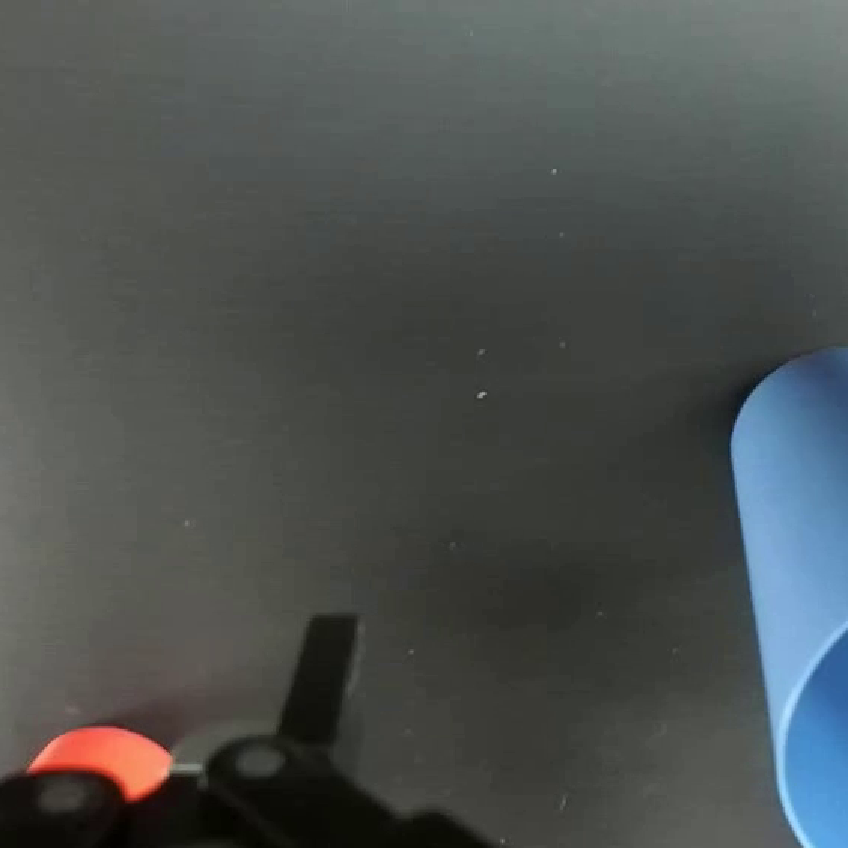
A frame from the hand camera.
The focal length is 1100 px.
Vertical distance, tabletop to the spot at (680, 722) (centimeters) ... 0
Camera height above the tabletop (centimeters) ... 32
